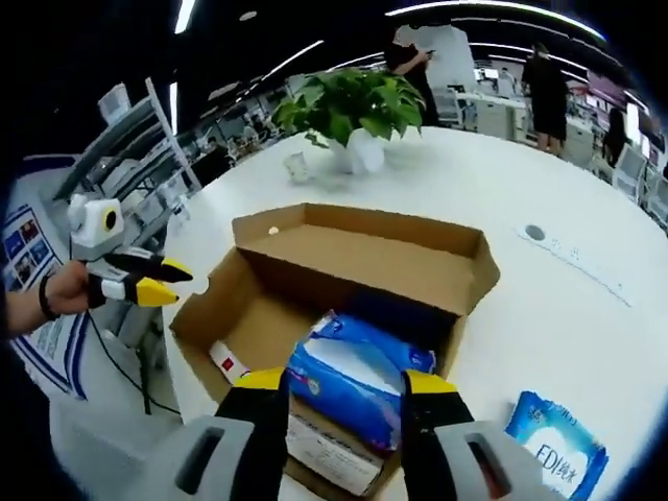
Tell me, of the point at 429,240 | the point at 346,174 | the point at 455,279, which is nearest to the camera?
the point at 455,279

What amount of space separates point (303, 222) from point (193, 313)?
0.798ft

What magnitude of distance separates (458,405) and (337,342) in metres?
0.130

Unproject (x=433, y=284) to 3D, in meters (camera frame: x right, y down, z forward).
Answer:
(0.080, 0.015, 0.185)

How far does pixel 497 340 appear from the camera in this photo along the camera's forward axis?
19.3cm

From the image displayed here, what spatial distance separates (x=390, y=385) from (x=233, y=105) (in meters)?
6.500

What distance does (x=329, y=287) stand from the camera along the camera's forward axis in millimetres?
222

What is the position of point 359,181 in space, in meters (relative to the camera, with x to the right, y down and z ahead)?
(0.039, -0.220, 0.529)

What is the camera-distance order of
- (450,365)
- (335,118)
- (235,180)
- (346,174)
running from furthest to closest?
(235,180)
(346,174)
(335,118)
(450,365)

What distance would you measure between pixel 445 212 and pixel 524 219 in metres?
0.160

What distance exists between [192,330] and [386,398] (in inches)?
10.10

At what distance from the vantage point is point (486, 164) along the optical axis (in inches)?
18.26

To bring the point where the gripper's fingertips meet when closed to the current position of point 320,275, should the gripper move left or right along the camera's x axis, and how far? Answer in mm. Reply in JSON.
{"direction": "left", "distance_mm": 34}

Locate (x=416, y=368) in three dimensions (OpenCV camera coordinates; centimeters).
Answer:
(5.7, 7.9, 15.4)

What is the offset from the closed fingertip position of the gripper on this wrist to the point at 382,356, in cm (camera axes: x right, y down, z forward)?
(2.0, 1.7, 4.0)

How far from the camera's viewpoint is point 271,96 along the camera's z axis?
4.354 metres

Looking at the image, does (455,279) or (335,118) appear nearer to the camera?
(455,279)

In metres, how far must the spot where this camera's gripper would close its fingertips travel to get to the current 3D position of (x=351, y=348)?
0.052

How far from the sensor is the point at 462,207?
362 millimetres

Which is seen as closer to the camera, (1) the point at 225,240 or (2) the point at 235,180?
(1) the point at 225,240

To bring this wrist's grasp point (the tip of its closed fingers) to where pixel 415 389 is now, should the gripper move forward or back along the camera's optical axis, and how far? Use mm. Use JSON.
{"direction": "back", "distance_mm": 44}

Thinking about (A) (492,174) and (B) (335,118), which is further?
(A) (492,174)

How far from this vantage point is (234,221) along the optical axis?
28.3 cm

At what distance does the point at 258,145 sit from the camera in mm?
4383

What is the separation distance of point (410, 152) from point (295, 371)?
671 mm

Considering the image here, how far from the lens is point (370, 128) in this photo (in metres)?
0.403

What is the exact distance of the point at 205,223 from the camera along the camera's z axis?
2.172ft
